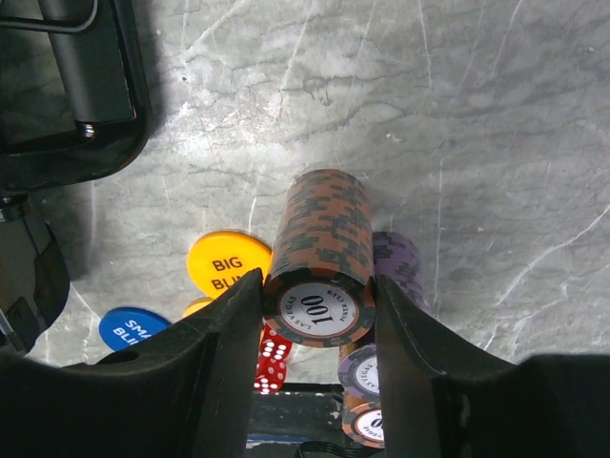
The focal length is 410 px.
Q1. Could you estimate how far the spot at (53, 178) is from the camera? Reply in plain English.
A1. Around 16.1 cm.

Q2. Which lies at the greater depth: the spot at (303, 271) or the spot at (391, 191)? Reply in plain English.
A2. It would be the spot at (391, 191).

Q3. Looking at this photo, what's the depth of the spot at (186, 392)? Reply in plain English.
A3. I'd estimate 6.4 cm.

